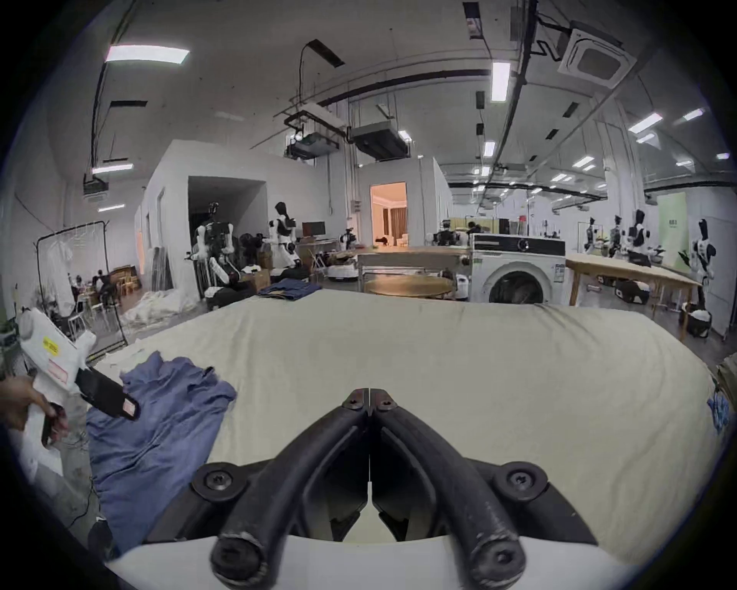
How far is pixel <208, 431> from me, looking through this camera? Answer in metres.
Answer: about 0.243 metres
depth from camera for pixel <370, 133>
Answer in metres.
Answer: about 4.196 metres
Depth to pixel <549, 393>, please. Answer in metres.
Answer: about 0.284 metres
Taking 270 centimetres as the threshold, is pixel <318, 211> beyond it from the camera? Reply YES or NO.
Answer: YES
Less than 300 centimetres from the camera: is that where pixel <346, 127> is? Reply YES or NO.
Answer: NO
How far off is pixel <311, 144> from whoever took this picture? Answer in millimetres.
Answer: about 4621 millimetres
